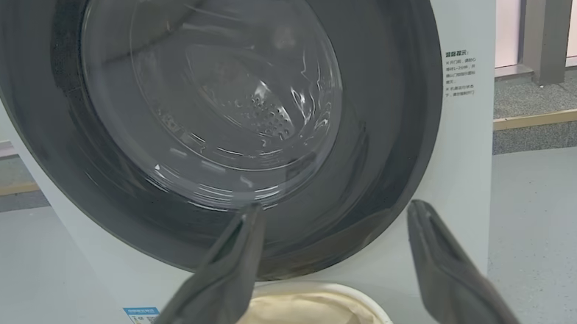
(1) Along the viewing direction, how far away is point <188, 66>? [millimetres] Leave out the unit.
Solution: 454
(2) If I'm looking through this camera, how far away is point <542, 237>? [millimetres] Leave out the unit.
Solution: 725
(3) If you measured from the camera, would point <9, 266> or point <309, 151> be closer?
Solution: point <309, 151>
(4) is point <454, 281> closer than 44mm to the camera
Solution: no
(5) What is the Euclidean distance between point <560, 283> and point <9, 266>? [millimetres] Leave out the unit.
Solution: 1483
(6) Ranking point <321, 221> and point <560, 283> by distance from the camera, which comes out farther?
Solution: point <560, 283>
